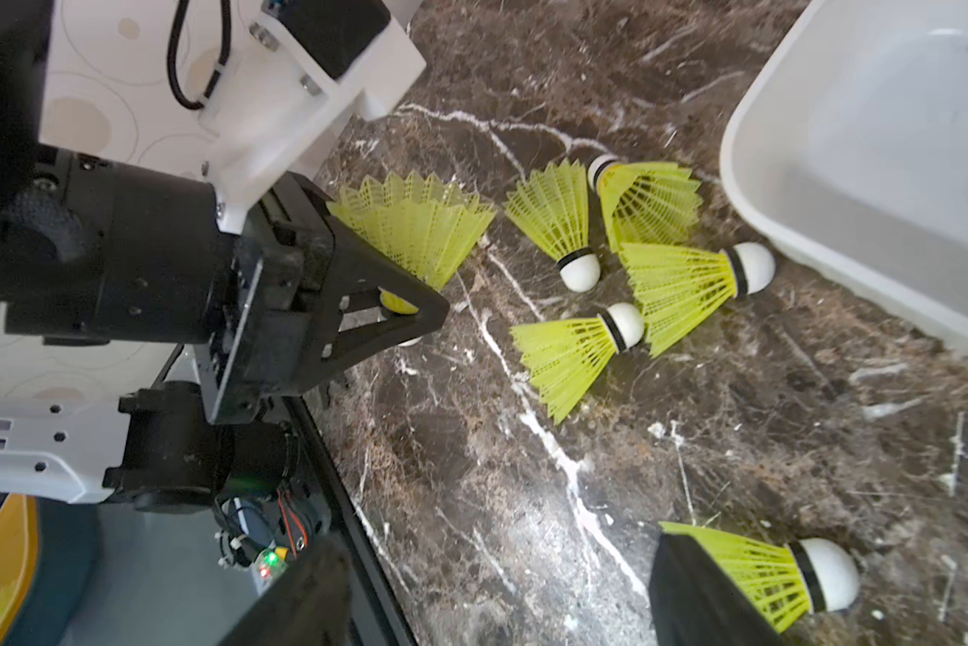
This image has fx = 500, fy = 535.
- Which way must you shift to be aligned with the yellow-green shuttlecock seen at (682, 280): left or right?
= right
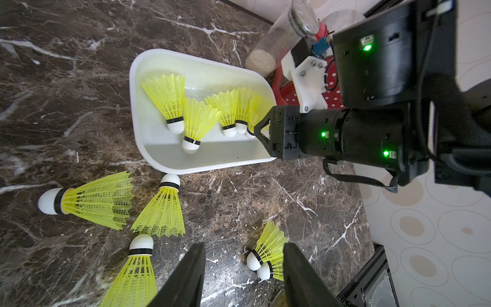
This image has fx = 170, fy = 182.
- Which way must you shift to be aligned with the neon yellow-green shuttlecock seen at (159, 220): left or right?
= left
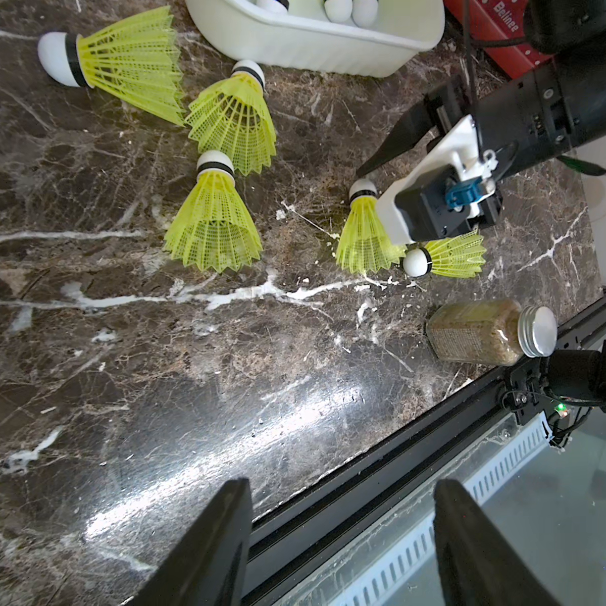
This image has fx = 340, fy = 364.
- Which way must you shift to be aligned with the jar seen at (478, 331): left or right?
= right
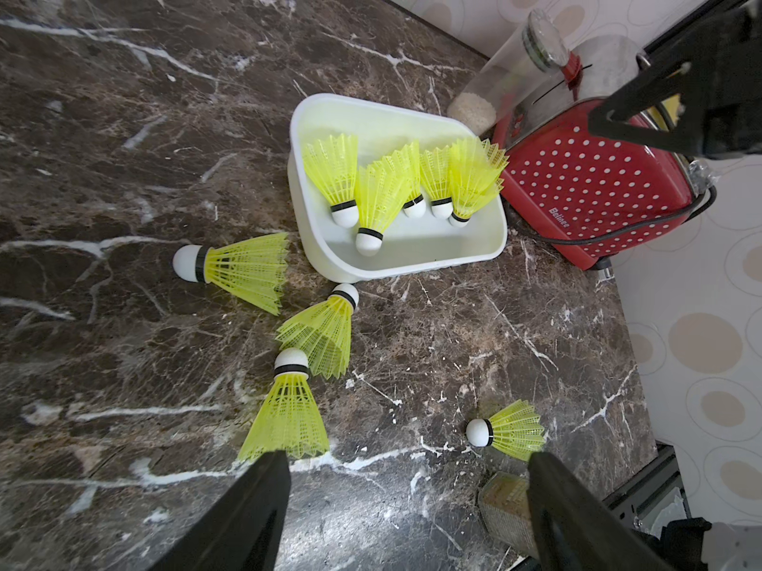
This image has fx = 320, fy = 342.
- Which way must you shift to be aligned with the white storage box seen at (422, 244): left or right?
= right
